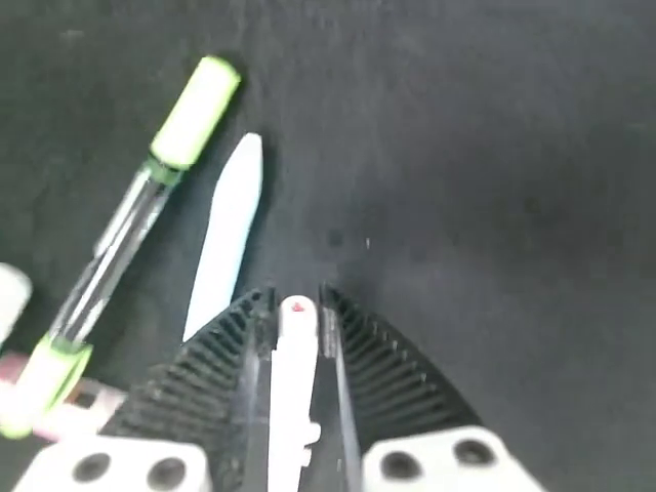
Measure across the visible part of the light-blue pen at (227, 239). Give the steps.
Actual span ≈ 1.2 cm
Edge pixels: (206, 233), (245, 244)
Apparent span = √((245 - 206)² + (244 - 233)²) = 41 px
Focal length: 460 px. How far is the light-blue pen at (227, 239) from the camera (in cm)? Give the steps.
Distance from the camera = focal length × actual span / apparent span = 460 × 1.2 / 41 = 13.5 cm
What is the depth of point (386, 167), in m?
0.127
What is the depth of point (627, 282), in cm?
14.1
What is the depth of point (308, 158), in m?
0.127
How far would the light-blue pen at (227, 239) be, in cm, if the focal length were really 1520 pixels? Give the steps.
Distance from the camera = focal length × actual span / apparent span = 1520 × 1.2 / 41 = 44.5 cm
